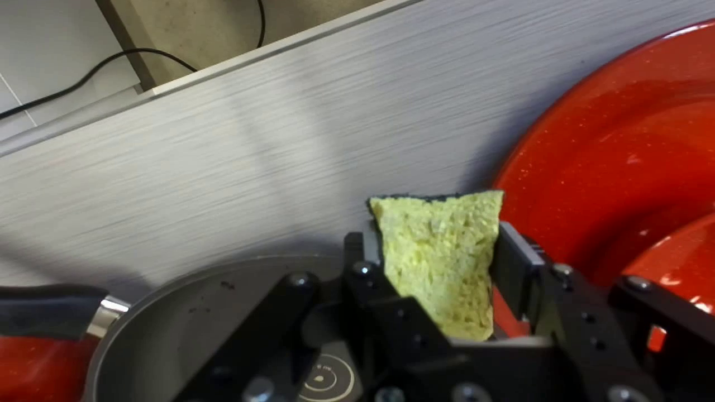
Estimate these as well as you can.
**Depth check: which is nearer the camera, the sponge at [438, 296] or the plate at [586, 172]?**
It's the sponge.

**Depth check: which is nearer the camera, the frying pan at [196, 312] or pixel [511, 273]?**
It's pixel [511, 273].

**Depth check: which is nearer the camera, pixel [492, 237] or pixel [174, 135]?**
It's pixel [492, 237].

